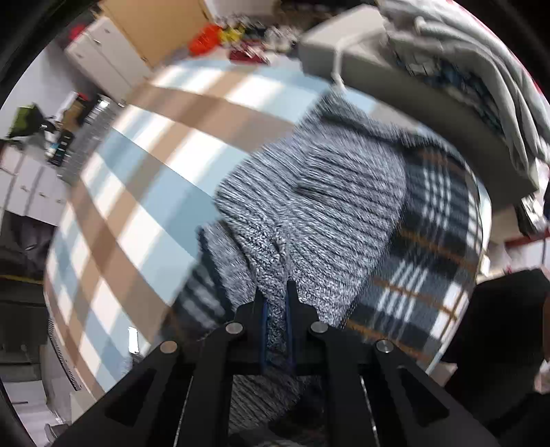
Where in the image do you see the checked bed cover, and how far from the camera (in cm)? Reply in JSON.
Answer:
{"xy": [137, 179], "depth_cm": 26.5}

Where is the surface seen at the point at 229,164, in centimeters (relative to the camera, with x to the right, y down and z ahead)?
(-5.4, -8.0, 24.0)

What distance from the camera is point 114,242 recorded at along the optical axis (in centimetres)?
24.6

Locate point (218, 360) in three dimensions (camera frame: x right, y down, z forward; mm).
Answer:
(-18, 39, 56)

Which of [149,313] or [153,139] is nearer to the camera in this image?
[149,313]

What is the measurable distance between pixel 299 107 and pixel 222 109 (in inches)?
4.37

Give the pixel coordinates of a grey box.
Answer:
[352, 47]

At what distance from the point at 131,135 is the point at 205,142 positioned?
0.621 feet

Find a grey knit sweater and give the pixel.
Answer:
[329,192]

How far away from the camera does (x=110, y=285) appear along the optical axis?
0.23m

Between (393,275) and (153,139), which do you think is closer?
(393,275)

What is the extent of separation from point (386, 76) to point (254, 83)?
212 mm

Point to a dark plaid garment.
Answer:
[426,268]

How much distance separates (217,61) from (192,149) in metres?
0.24

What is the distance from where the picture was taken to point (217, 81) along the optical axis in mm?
293

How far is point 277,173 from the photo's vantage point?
183mm

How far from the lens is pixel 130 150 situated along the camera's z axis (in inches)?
11.44

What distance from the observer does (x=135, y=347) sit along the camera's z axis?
7.86 inches

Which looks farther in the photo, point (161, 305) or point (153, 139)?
point (153, 139)

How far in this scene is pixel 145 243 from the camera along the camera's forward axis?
0.761ft

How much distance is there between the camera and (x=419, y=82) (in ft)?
0.68
